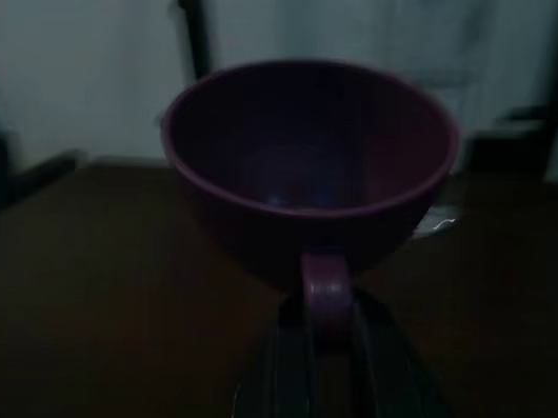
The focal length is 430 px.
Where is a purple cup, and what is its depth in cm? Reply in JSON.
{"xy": [313, 213], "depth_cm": 9.4}
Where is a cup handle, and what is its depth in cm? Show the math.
Location: (326, 281)
Opposite edges: (323, 252), (335, 351)
Size in the image = √((335 − 323)² + (351 − 252)²) = 100 px
Physical size ≈ 2.3 cm
Depth = focal length × physical size ÷ size in the image = 430 × 2.3 ÷ 100 = 9.9 cm
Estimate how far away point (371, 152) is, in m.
0.159
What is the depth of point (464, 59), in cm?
24.7
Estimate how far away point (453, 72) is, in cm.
25.2
